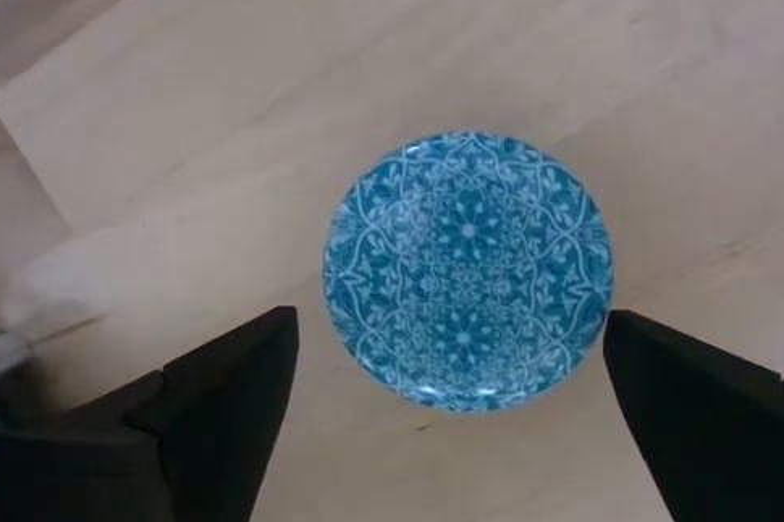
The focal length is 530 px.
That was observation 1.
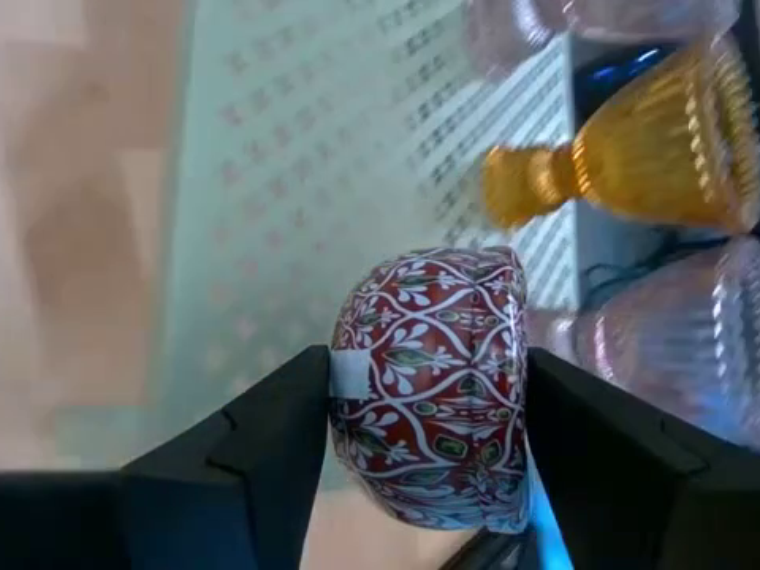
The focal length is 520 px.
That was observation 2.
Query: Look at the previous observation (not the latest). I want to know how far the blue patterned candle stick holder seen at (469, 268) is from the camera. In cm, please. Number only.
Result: 11.1
